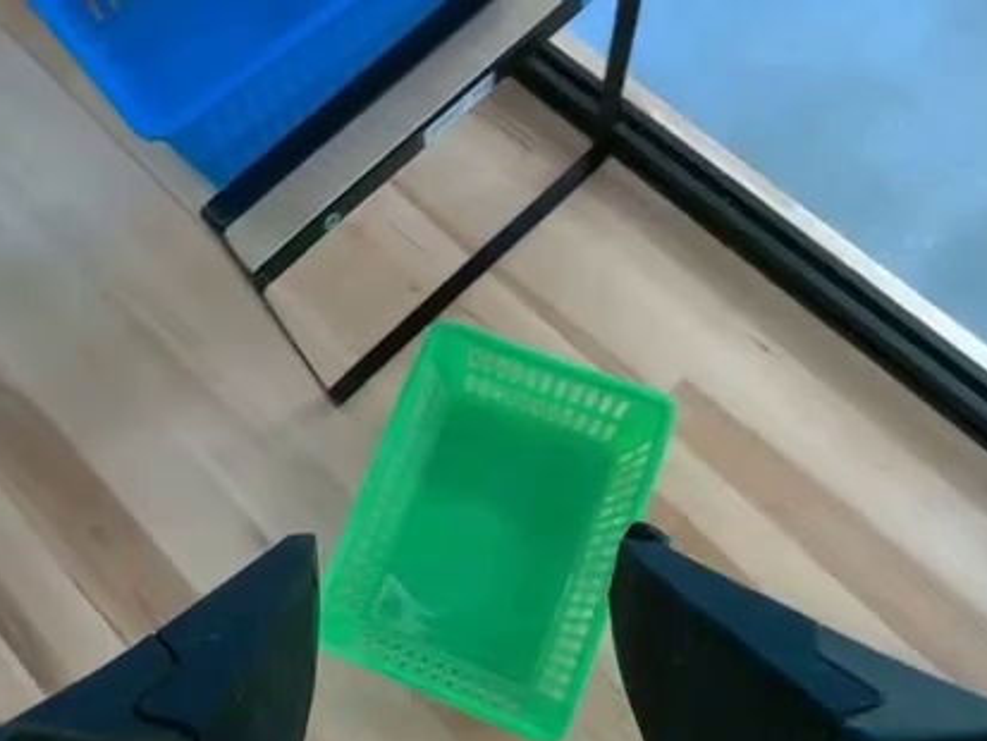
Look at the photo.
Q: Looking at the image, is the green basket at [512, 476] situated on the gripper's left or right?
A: right
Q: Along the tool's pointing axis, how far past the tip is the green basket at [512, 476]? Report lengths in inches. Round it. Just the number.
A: 10
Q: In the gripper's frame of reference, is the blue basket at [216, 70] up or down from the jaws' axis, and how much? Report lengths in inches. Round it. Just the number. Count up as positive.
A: 3
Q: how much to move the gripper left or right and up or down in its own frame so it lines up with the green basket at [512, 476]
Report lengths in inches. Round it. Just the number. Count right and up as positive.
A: 2, -4
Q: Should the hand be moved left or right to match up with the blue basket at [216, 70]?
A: left
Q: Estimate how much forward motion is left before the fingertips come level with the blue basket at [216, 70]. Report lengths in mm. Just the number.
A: 138
